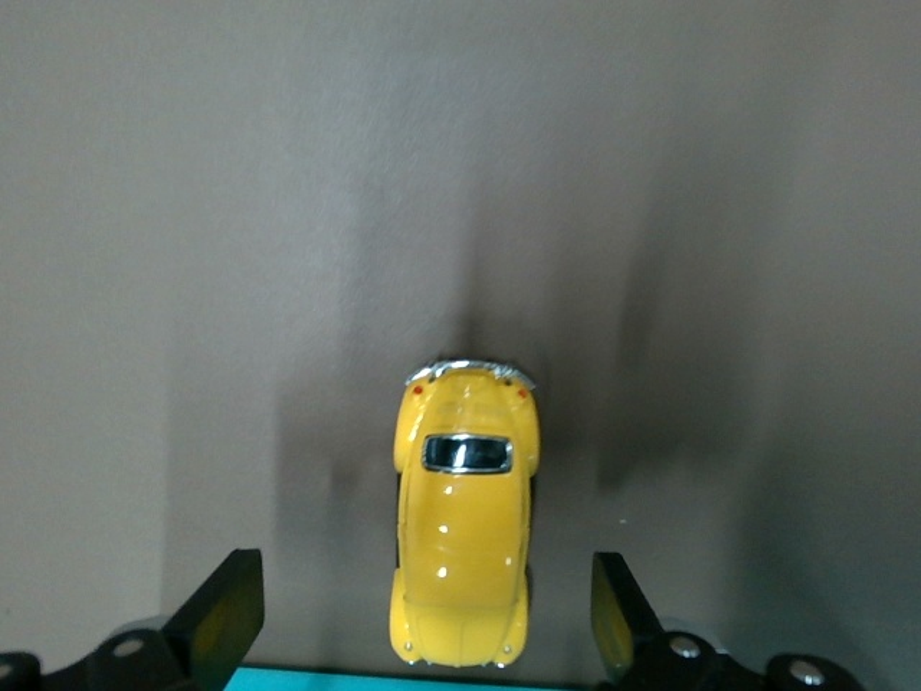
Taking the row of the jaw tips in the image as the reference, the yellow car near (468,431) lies above it.
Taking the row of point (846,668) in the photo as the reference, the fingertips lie above it.
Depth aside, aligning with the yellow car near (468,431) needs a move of 1 centimeter to the right and 4 centimeters up.
